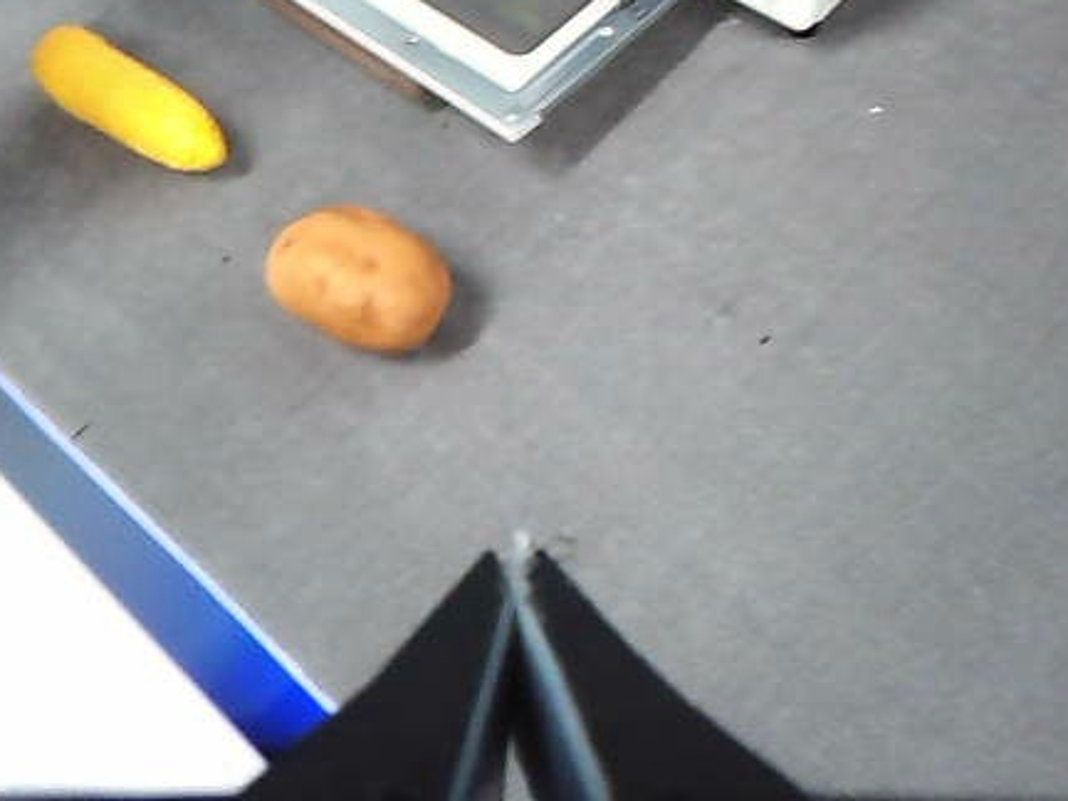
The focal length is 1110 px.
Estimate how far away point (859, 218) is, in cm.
56.2
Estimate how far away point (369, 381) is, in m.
0.539
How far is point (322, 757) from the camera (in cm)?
8.3
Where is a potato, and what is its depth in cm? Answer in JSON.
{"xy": [347, 268], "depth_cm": 50.6}
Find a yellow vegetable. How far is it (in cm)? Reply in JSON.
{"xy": [100, 82], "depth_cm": 59.8}
